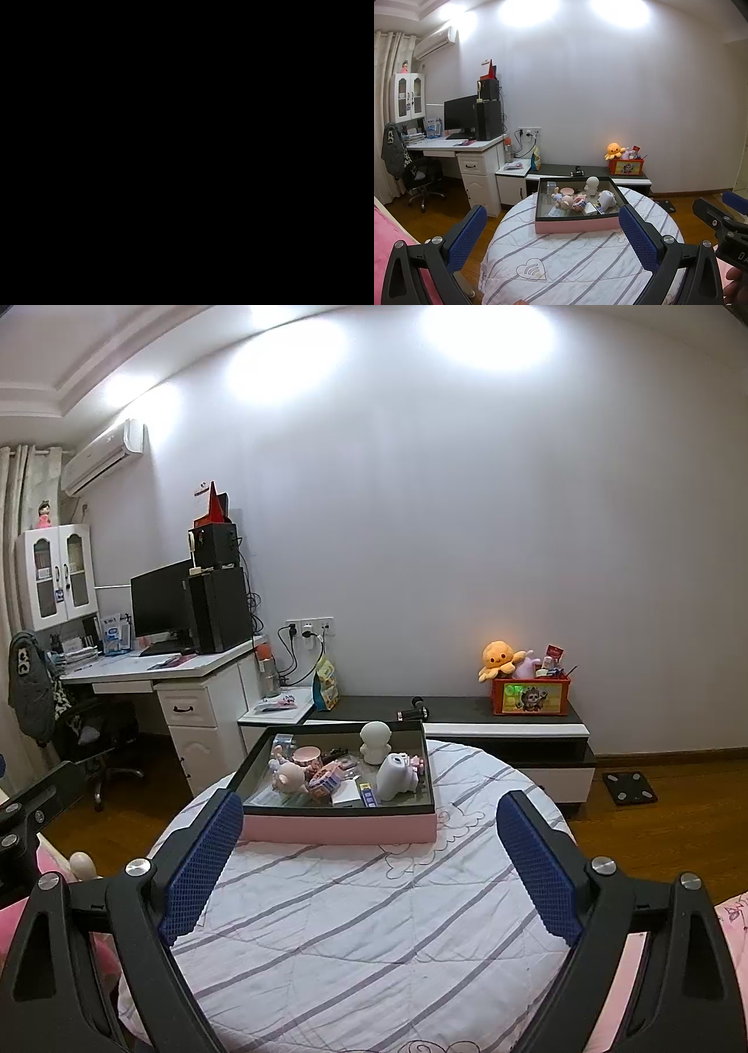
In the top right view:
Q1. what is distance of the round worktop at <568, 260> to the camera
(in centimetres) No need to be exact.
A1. 30 centimetres from the camera.

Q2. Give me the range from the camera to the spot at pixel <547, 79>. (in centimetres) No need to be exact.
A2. Depth: 148 centimetres.

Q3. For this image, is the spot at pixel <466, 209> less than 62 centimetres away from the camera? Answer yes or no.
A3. No

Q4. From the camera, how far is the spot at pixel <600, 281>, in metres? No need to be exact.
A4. Roughly 0.24 metres.

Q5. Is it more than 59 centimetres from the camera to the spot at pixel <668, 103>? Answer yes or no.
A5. Yes

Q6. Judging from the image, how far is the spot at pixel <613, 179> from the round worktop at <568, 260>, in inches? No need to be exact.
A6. Looks like 46 inches.

